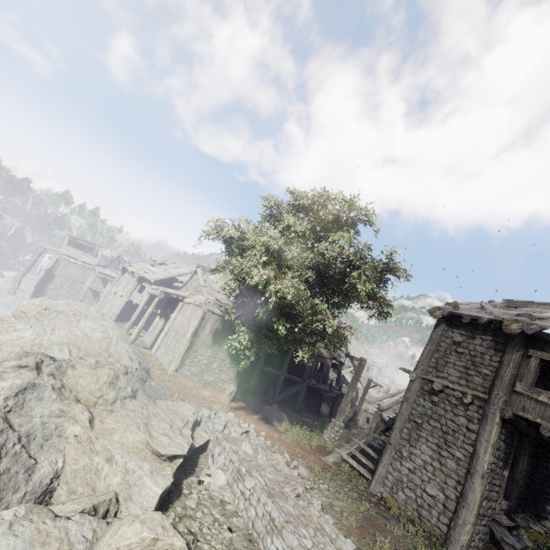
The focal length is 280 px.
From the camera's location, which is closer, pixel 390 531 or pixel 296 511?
pixel 296 511

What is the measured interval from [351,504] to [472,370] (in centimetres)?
635

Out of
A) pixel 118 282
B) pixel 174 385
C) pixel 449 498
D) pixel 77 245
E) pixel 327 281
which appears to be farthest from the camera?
pixel 77 245

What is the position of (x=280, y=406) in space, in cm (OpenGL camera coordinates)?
(41, -961, -2003)

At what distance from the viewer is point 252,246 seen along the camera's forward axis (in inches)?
560

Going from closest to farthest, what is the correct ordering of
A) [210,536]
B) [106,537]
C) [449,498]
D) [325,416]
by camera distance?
[106,537] → [210,536] → [449,498] → [325,416]

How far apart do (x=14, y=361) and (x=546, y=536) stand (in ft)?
60.1

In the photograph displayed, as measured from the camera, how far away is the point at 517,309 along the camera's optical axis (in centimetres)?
1254

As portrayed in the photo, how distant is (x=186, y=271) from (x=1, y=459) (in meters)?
29.8

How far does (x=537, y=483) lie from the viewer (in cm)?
1083

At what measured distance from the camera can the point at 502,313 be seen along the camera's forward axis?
11008 millimetres

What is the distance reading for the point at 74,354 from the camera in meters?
12.8

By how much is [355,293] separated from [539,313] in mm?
7634

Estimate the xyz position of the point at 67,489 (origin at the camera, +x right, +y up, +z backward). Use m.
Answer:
(-4.75, -4.91, -6.29)

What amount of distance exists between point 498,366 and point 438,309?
2706mm

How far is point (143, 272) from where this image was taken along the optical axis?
31219 mm

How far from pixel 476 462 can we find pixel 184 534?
28.7ft

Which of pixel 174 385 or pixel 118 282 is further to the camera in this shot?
pixel 118 282

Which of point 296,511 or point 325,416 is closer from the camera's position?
point 296,511

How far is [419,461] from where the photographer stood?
32.2ft

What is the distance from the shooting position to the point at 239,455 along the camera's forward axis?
8805 mm

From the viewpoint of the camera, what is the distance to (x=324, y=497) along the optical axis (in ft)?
29.5

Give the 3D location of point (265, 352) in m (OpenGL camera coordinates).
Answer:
(-0.74, -5.82, -20.58)
